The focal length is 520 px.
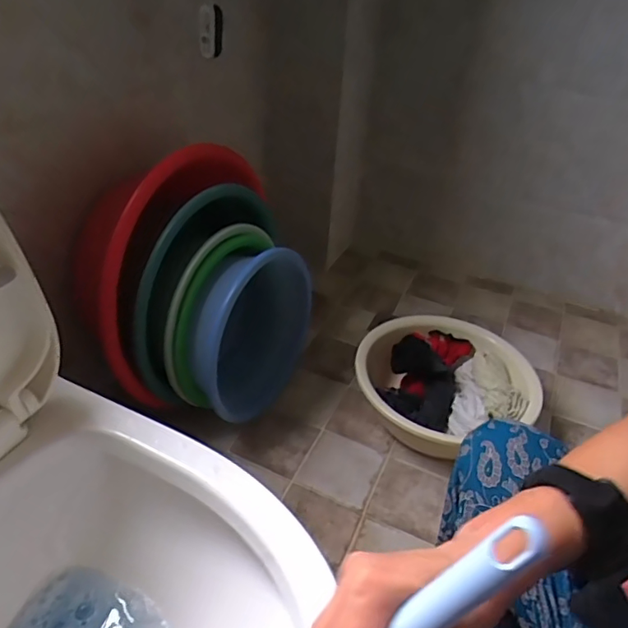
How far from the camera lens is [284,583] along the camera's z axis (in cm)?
49.4

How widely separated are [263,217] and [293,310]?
0.722 ft

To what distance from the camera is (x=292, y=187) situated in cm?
146.2

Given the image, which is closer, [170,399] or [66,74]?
[66,74]

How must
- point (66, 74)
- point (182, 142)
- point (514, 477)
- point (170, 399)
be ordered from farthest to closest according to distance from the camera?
1. point (182, 142)
2. point (170, 399)
3. point (66, 74)
4. point (514, 477)

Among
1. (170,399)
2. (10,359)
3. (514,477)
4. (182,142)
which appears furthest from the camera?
(182,142)

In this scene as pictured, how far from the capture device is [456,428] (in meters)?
1.09

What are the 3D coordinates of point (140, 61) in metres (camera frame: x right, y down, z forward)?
(-0.376, -0.547, 1.120)

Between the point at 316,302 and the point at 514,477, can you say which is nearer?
the point at 514,477

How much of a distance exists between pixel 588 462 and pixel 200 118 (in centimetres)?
113.9

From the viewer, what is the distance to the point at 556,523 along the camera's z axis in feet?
1.05

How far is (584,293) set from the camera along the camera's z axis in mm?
1564

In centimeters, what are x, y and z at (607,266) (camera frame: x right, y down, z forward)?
(83.3, -13.4, 147.1)

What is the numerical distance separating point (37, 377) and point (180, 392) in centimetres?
40.7

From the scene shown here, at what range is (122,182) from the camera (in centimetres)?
97.7

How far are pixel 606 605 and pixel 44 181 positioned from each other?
36.96 inches

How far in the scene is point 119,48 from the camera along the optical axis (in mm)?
1109

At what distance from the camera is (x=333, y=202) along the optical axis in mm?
1559

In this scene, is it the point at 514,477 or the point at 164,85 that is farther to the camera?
the point at 164,85

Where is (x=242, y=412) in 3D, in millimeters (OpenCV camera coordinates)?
(-145, 198, 1044)

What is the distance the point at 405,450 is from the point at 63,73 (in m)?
0.93

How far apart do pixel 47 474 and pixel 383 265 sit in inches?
48.47

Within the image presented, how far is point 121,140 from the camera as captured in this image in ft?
3.07
